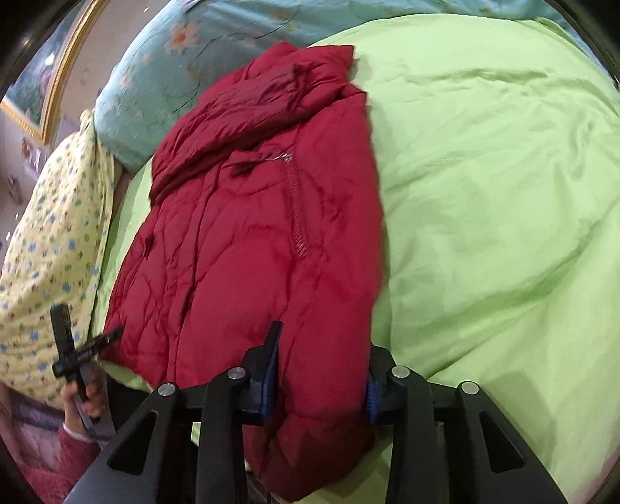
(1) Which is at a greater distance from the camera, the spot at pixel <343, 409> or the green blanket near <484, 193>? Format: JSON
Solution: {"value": "green blanket near <484, 193>"}
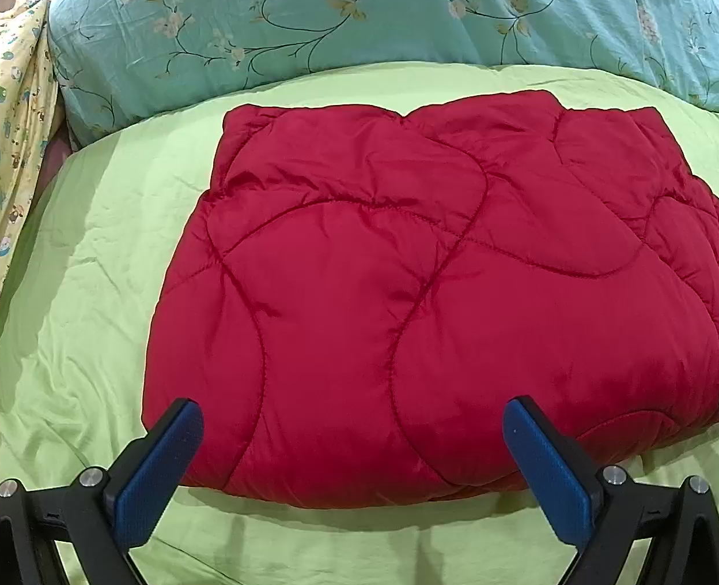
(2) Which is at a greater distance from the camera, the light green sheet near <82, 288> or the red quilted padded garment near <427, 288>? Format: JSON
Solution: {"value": "light green sheet"}
